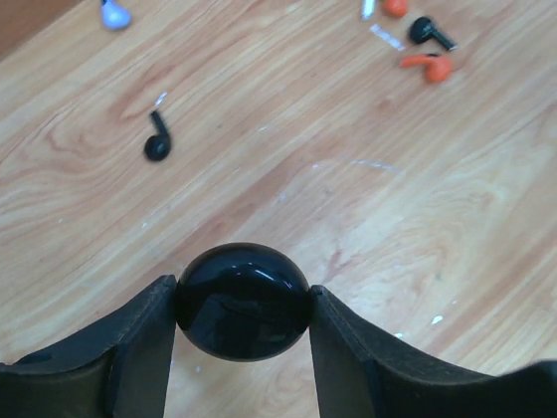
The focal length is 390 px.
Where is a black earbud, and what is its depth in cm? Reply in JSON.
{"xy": [157, 144], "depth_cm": 23.1}
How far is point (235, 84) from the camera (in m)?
0.25
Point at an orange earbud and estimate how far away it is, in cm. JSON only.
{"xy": [439, 65], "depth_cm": 24.6}
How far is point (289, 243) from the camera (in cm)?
23.6
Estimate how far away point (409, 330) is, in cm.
23.3
